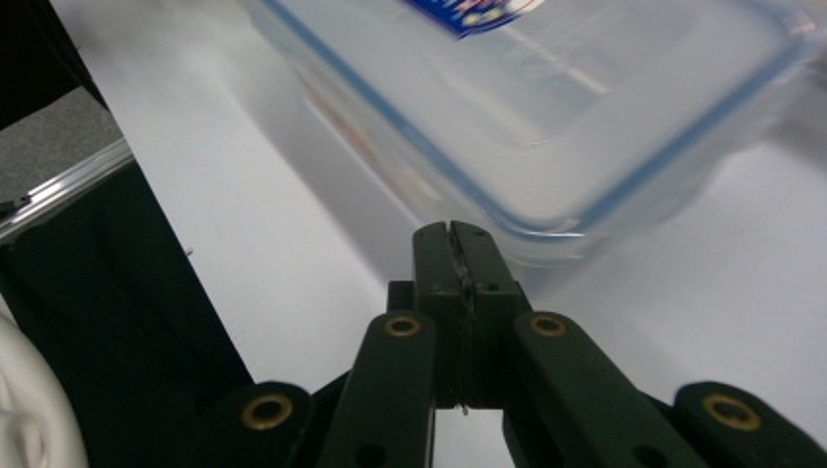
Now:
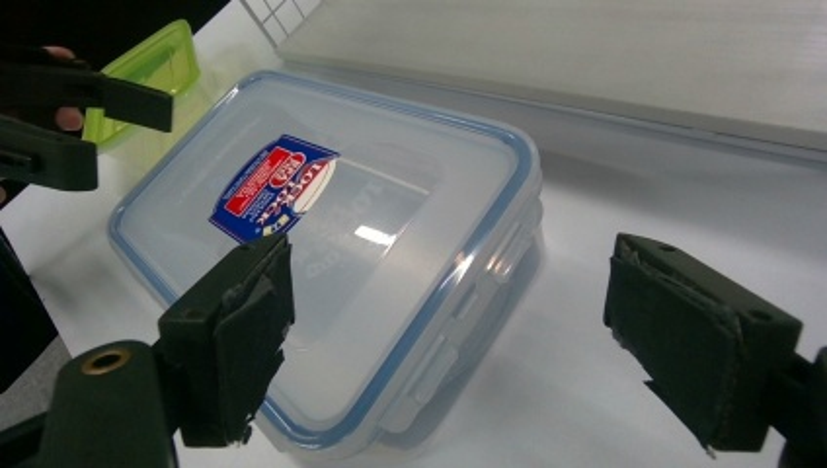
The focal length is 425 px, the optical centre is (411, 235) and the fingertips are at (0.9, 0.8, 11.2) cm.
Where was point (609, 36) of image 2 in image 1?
out of view
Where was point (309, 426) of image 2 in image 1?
[523, 219]
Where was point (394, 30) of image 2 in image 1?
out of view
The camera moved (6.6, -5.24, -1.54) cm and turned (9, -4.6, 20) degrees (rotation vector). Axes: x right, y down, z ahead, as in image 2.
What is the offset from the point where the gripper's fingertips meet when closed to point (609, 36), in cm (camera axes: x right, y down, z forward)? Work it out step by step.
In image 1: out of view, so can't triangulate
Depth by eye ≈ 23.2 cm
Right of the camera ≈ 10.9 cm
Down from the camera ≈ -11.0 cm
Offset = (right, down, depth) − fingertips = (10.9, -11.0, 23.2) − (0.9, 0.8, 11.2) = (10.0, -11.8, 12.0) cm
Between the fingers? no
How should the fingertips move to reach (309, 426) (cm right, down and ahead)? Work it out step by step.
In image 1: (523, 219)
Lens distortion: small
Corrected for the turn = (523, 219) rotated by (-9, 4.6, -20) degrees = (559, 241)
Shift in x = 559 − 309 = 250 px
Pixels from centre = 559 − 411 = 148 px
Depth = (focal length × move right − pixels from centre × move ahead) ÷ shift = (425 × 6.6 − 148 × (-1.54)) ÷ 250 = (2805 − (-227.92)) ÷ 250 = 3032.92 ÷ 250 = 12.1 cm
Right of the camera = (x − centre x) × depth ÷ focal length = (309 − 411) × 12.1 ÷ 425 = -2.9 cm
Down from the camera = (y − centre y) × depth ÷ focal length = (426 − 235) × 12.1 ÷ 425 = 5.4 cm
Offset = (right, down, depth) − fingertips = (-2.9, 5.4, 12.1) − (0.9, 0.8, 11.2) = (-3.8, 4.6, 0.9) cm
Between the fingers? no
